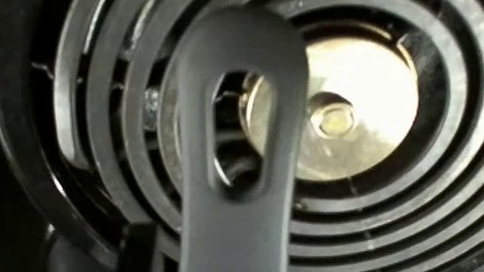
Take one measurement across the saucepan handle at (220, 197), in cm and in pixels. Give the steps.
Real size ≈ 2.7 cm
Edges: (182, 196), (292, 199)
Size in the image = √((292 − 182)² + (199 − 196)²) = 110 px
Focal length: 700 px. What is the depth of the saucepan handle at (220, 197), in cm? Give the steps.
Depth = focal length × real size / size in the image = 700 × 2.7 / 110 = 17.2 cm
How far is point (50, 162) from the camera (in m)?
0.262
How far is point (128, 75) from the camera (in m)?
0.233
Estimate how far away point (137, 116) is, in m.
0.243
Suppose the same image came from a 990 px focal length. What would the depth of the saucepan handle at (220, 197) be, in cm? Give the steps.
Depth = focal length × real size / size in the image = 990 × 2.7 / 110 = 24.3 cm
